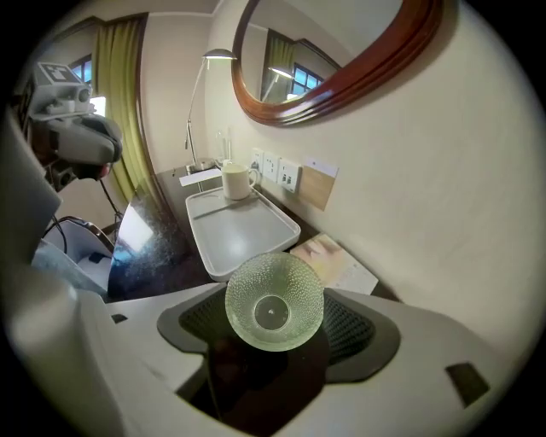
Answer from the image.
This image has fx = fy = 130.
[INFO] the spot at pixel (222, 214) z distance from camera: 13.8 inches
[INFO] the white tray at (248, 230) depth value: 12.5 inches
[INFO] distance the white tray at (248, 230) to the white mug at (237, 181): 6.0 inches
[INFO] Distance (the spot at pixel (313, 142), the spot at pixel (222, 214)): 12.3 inches
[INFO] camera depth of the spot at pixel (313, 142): 11.3 inches
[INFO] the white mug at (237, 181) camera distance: 14.3 inches
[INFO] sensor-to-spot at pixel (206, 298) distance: 3.1 inches
